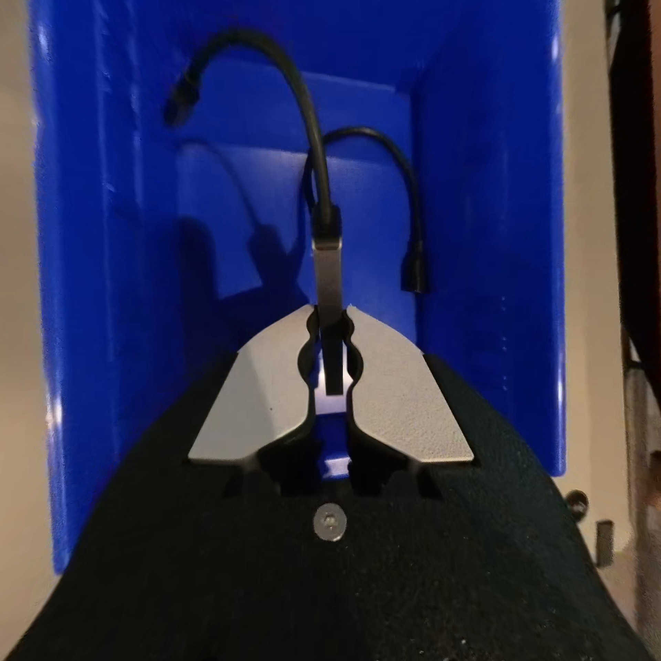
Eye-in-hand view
Estimate the camera's range to the point at x=127, y=325. (in centimetres) A rough figure will do. 13 centimeters.
Pick the farther one: the point at x=76, y=195 or the point at x=494, y=323. The point at x=494, y=323.
I'd like to know which is nearer the camera: the point at x=437, y=350 or the point at x=153, y=203. The point at x=153, y=203.
Looking at this photo, would you say the point at x=85, y=325 is nearer to the camera than the point at x=583, y=351? Yes or no? Yes.
Q: distance between the point at x=153, y=203 and the point at x=494, y=323 in centimetres? A rough figure will do. 21 centimeters.
